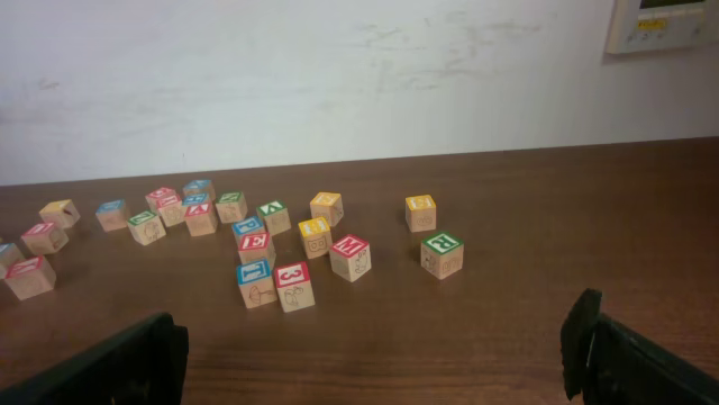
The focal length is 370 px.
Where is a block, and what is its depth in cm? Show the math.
Location: (443, 246)
Endpoints: (421, 265), (463, 244)
Size in pixels = √((463 − 421)² + (265 − 244)²) = 47 px
Real size ≈ 4.6 cm
Depth = focal length × real size / size in pixels = 370 × 4.6 / 47 = 36.2 cm
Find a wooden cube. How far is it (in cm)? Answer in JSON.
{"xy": [351, 260], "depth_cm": 35.1}
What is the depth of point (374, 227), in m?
0.447
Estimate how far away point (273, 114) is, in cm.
59.7
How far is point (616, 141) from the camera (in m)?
0.589
